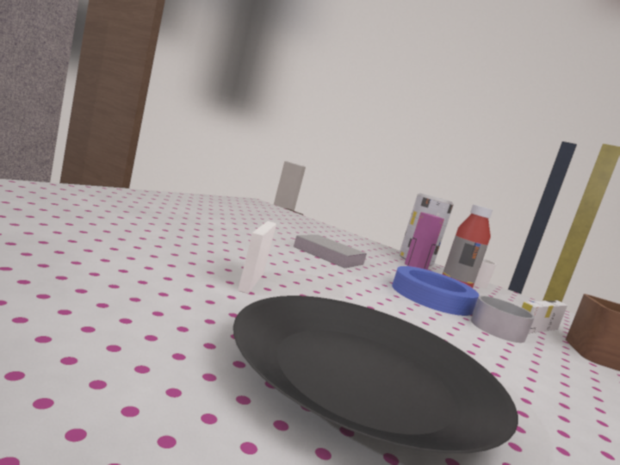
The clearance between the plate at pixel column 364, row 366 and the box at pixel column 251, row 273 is 2.0 inches.
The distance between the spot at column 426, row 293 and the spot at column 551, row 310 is 6.6 inches.
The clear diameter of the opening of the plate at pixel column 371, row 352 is 7.5 inches.
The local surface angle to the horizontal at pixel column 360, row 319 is 26°.
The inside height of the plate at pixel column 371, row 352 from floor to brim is 0.6 inches.
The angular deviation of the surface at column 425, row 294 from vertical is 0°.
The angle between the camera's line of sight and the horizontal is 10°.
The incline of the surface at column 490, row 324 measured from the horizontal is 89°.
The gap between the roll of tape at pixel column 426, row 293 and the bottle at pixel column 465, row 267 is 1.9 inches.
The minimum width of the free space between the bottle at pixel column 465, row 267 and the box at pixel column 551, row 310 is 4.3 inches.
